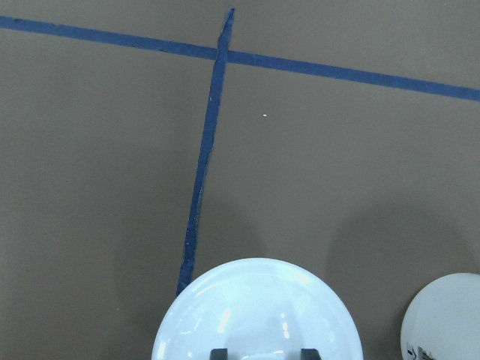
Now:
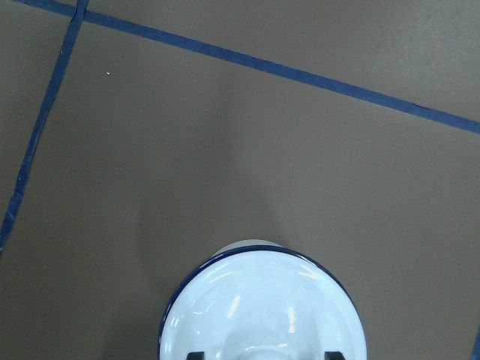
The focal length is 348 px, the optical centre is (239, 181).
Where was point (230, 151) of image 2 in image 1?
[410, 178]
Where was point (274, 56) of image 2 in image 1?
[435, 73]
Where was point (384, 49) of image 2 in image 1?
out of view
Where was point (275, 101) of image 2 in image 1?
[446, 120]
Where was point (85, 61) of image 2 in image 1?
[237, 105]
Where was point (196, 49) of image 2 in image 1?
[355, 77]
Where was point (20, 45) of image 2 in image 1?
[163, 97]
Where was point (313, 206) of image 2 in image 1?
out of view
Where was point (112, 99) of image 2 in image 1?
[275, 141]
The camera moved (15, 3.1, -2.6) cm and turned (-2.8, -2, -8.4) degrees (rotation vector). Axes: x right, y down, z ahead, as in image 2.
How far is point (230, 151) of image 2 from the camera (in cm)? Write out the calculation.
Match in image 1: (410, 178)
Lens distortion: small
Corrected for the turn = (410, 178) rotated by (2.8, 2, 8.4) degrees = (425, 187)
Disparity in x = 425 - 230 = 195 px
Pixels from centre = 425 - 239 = 186 px
Depth = (focal length · move right - pixels from centre · move ahead) / disparity = (348 · 15 - 186 · (-2.6)) / 195 = (5220 - (-483.6)) / 195 = 5703.6 / 195 = 29.2 cm
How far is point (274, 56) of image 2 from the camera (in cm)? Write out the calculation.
Match in image 1: (435, 73)
Lens distortion: small
Corrected for the turn = (435, 73) rotated by (2.8, 2, 8.4) degrees = (470, 84)
Disparity in x = 470 - 274 = 196 px
Pixels from centre = 470 - 239 = 231 px
Depth = (focal length · move right - pixels from centre · move ahead) / disparity = (348 · 15 - 231 · (-2.6)) / 196 = (5220 - (-600.6)) / 196 = 5820.6 / 196 = 29.7 cm
